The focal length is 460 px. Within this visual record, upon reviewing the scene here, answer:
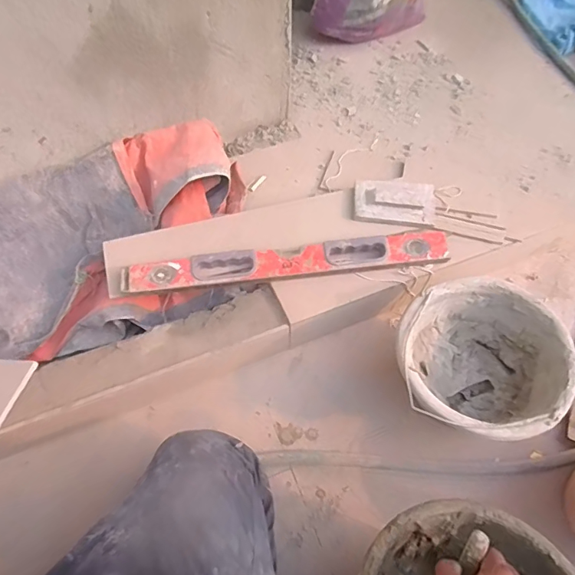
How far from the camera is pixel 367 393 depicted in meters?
0.794

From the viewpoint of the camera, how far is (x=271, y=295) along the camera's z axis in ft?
2.715

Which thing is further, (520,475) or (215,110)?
(215,110)

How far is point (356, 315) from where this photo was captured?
2.793 ft

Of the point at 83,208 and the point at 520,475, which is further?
the point at 83,208

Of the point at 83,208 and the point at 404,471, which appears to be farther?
the point at 83,208

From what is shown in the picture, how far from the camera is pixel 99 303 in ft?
2.758

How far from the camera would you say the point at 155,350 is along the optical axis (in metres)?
0.796

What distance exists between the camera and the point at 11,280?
881 millimetres

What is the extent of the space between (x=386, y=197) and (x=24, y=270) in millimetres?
703

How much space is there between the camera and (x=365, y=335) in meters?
0.844

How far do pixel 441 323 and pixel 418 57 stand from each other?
2.429ft

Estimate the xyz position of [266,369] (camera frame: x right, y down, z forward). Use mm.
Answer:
(-38, 149, 831)

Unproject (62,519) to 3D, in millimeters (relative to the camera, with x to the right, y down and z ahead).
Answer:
(-360, 371, 734)

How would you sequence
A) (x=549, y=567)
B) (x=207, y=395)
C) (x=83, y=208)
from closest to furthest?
(x=549, y=567) < (x=207, y=395) < (x=83, y=208)

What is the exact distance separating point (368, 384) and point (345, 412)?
64 millimetres

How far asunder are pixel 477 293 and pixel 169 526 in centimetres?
55.4

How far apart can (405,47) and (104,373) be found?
3.426 ft

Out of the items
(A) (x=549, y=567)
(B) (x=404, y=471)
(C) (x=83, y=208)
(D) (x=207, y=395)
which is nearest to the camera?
(A) (x=549, y=567)

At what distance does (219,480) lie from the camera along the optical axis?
0.564 metres

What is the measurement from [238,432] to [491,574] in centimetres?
43.4

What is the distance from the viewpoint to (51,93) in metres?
0.798

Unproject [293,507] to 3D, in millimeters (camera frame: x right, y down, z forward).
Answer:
(9, 341, 713)
